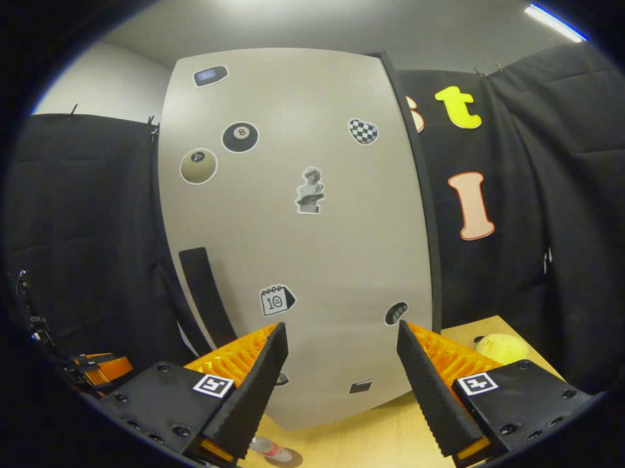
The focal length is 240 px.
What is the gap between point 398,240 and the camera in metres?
0.32

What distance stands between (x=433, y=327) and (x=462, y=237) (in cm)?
61.2

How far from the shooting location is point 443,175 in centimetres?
79.0

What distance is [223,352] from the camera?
10.1 centimetres

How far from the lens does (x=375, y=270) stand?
1.054 ft

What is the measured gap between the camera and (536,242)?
60.9cm

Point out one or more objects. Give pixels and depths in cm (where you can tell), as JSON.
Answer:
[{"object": "door", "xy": [296, 227], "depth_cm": 29.9}, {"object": "dark handle strip", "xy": [208, 296]}, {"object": "small clear bottle", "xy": [271, 449]}]

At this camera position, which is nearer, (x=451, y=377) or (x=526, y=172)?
(x=451, y=377)

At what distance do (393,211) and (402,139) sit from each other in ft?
0.43

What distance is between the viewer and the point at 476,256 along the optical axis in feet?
2.52

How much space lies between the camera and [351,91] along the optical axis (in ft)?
0.94

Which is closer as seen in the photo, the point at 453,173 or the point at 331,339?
the point at 331,339

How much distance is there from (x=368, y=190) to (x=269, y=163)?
0.468ft

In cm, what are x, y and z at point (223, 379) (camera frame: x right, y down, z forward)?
(-3.9, 6.6, 7.0)

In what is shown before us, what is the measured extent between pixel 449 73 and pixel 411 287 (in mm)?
1282

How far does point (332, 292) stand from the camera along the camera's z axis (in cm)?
31.5

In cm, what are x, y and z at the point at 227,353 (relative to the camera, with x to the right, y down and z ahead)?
(-4.8, 7.2, 10.0)

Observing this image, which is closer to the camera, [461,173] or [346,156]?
[346,156]
